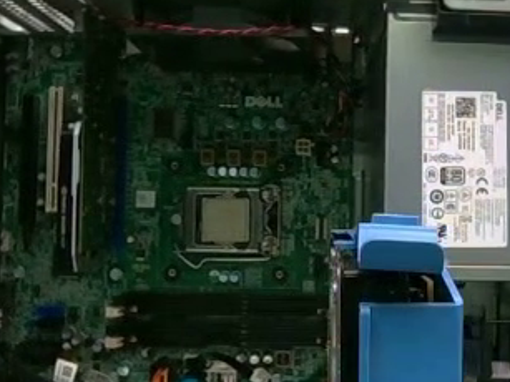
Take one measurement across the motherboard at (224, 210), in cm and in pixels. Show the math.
True span ≈ 24.2 cm
Edges: (3, 205), (352, 214)
Span in the image = sqrt((352 - 3)^2 + (214 - 205)^2) = 349 px
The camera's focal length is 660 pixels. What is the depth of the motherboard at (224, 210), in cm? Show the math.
Depth = focal length * true span / span in the image = 660 * 24.2 / 349 = 45.8 cm
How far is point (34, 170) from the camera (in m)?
0.450
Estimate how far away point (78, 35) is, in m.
0.455
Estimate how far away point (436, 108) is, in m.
0.326
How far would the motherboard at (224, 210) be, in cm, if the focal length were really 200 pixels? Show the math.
Depth = focal length * true span / span in the image = 200 * 24.2 / 349 = 13.9 cm
